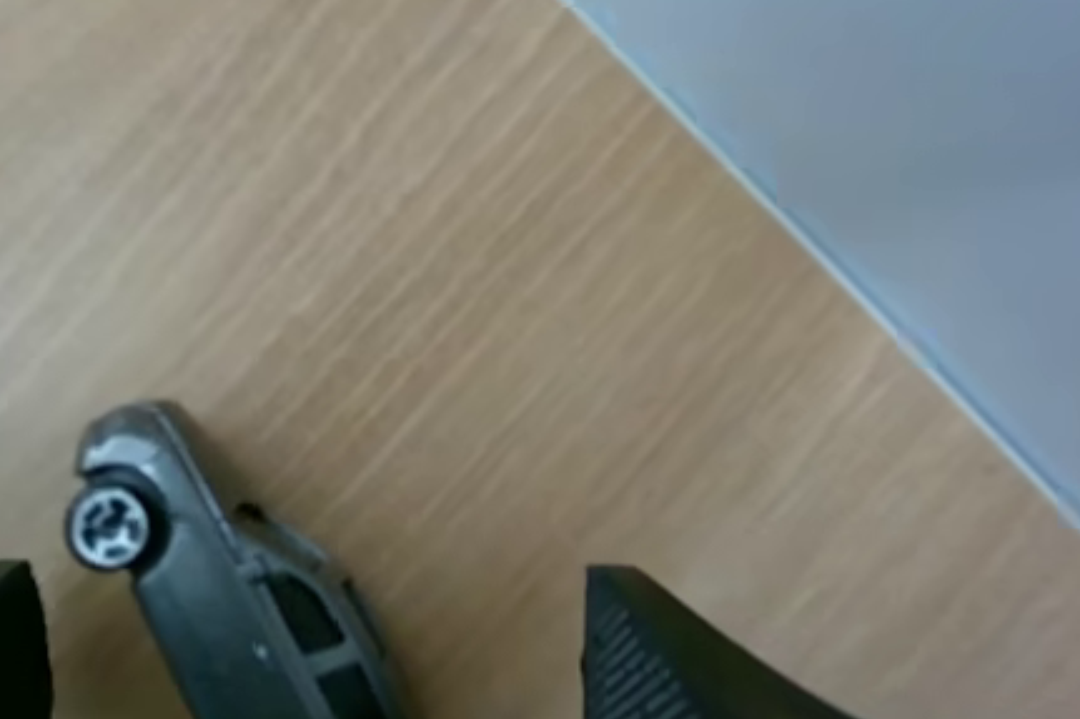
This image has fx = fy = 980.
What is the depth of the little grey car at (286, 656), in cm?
11.1
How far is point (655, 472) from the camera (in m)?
0.132
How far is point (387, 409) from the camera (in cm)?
13.1
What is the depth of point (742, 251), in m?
0.136
